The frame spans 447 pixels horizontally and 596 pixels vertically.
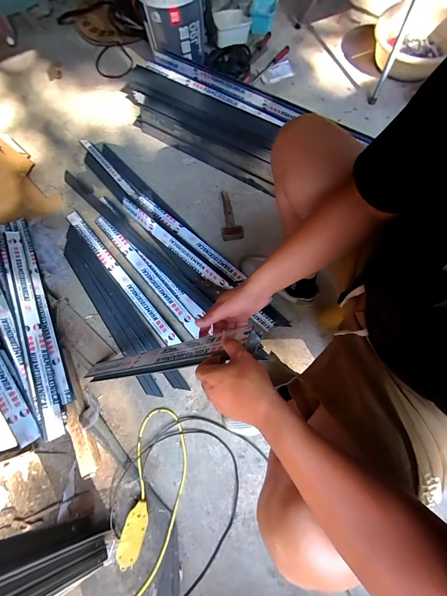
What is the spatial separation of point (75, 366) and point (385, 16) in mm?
2077

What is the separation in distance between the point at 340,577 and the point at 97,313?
913 mm

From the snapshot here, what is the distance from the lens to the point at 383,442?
357 mm

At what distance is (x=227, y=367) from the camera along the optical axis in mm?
372

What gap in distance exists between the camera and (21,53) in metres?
1.569

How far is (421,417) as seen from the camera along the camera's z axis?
0.393 meters

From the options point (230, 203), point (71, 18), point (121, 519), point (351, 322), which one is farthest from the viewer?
point (71, 18)

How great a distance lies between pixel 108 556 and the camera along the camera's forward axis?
0.695 m

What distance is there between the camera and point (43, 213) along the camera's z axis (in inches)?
43.12

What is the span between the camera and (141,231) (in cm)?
101.2

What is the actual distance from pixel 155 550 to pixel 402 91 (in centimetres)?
205.5

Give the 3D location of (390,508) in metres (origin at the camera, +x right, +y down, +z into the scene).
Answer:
(0.154, 0.194, 0.240)

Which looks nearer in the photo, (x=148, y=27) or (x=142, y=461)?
(x=142, y=461)

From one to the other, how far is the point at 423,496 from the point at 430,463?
46 millimetres

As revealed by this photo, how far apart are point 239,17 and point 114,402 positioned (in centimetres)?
198.6

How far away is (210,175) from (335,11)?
146.0cm

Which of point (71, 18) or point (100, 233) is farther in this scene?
point (71, 18)

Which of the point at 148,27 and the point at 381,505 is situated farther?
the point at 148,27

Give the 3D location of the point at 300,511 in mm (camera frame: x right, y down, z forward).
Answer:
(89, 248, 303)

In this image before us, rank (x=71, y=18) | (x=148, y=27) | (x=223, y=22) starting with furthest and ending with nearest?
(x=71, y=18), (x=223, y=22), (x=148, y=27)

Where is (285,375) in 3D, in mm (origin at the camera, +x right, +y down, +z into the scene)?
(199, 250, 839)

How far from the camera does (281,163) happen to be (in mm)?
532

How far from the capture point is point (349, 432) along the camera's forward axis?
1.228 feet
